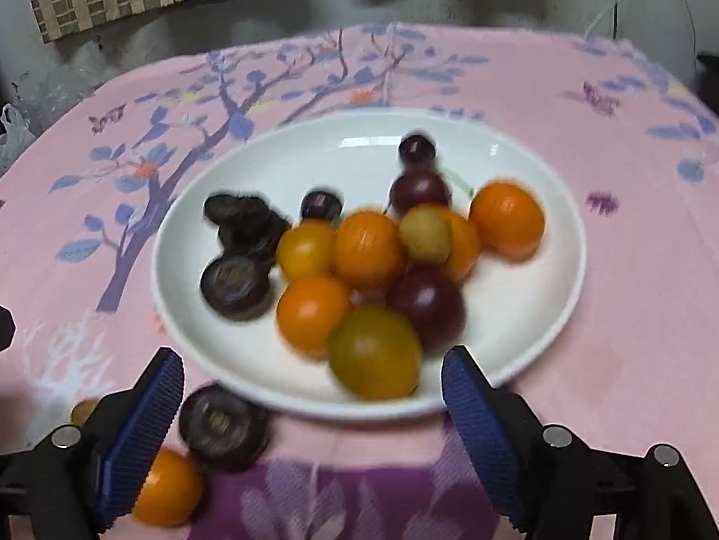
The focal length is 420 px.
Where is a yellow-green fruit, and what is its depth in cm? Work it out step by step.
Location: (422, 230)
Edges: (425, 206), (425, 263)
Span in pixels = 263 - 206 = 57 px
Actual span ≈ 2.7 cm
Distance from the camera = focal length × actual span / span in pixels = 420 × 2.7 / 57 = 19.9 cm
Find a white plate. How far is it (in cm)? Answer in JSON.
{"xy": [516, 307], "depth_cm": 20.1}
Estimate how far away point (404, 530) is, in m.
0.138
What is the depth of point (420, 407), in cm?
14.4
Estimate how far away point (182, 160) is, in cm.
38.1
